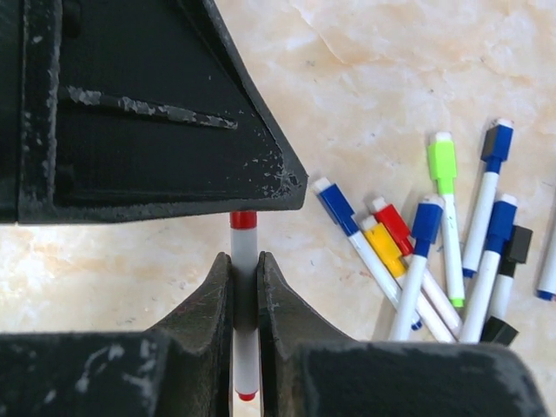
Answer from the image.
> Along the viewing direction, how far away is point [19, 298]?
223 millimetres
> Tell me the distance from the camera to point [204, 327].
77 millimetres
> Would you say point [286, 28] or point [201, 192] is farther from the camera?
point [286, 28]
> Which one is deeper in the image, point [475, 100] or point [192, 162]?
point [475, 100]
> How far off is point [501, 369] from whoever took this picture?
34 millimetres
